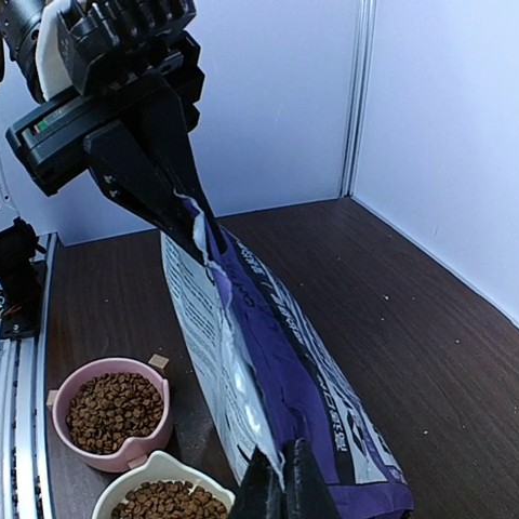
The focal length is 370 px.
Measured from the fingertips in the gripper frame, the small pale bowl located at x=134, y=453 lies 13 centimeters left, 19 centimeters down and 13 centimeters forward.
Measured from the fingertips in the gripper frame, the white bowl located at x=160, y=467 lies 11 centimeters left, 20 centimeters down and 12 centimeters forward.
